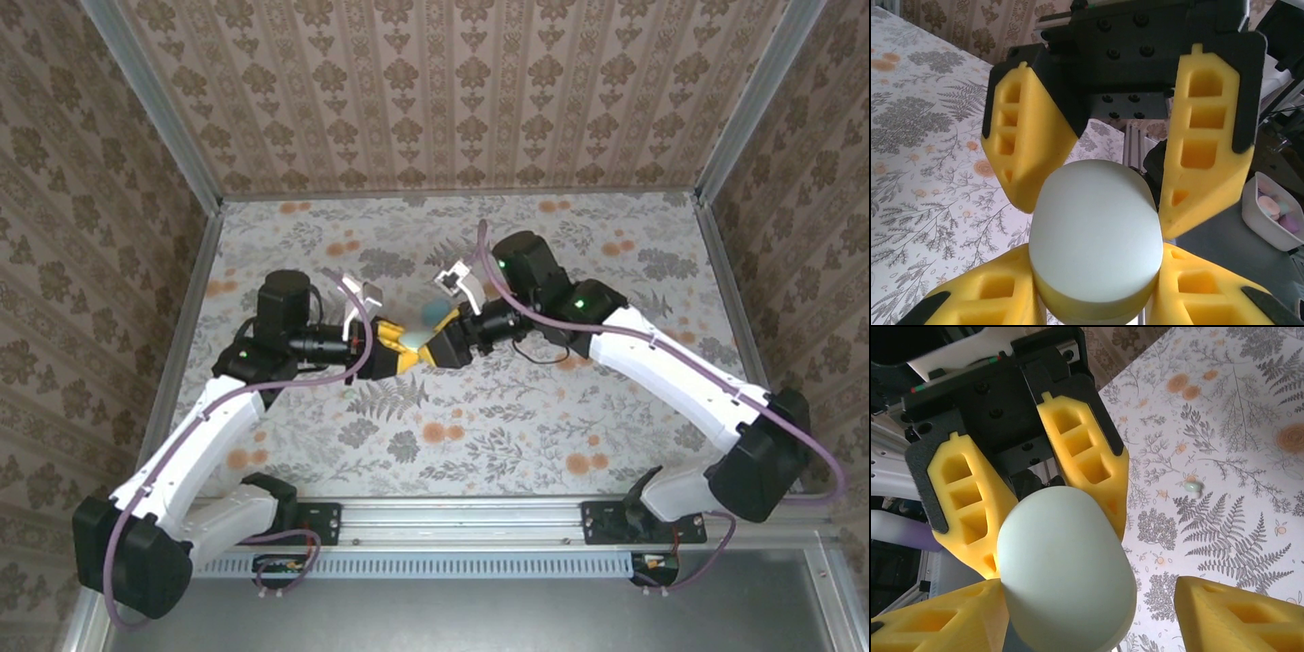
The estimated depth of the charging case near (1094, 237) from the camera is 7 cm.
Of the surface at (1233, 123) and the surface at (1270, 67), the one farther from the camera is the surface at (1270, 67).
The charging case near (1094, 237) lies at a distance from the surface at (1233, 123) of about 5 cm.
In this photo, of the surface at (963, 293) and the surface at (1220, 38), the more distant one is the surface at (1220, 38).
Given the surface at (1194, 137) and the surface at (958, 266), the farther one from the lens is the surface at (958, 266).
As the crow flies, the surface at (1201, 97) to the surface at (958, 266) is 34 cm.
